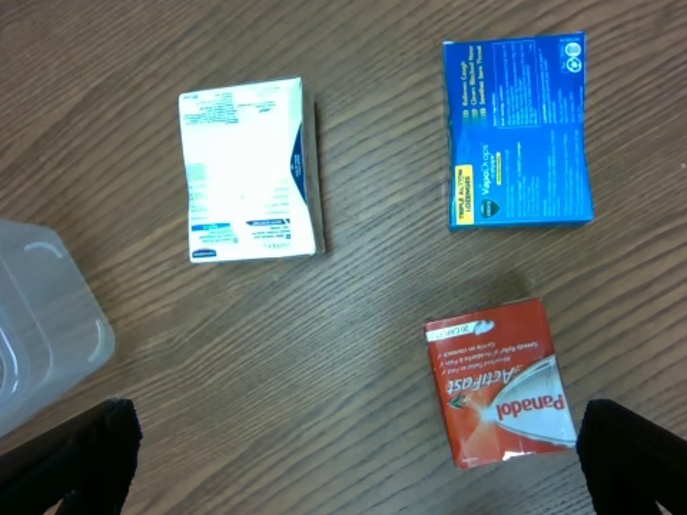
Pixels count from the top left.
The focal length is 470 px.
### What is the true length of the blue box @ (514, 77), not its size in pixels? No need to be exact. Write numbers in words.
Eleven centimetres

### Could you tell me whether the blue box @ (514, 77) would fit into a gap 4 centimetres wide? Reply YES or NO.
NO

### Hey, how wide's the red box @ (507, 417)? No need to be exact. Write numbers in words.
Seven centimetres

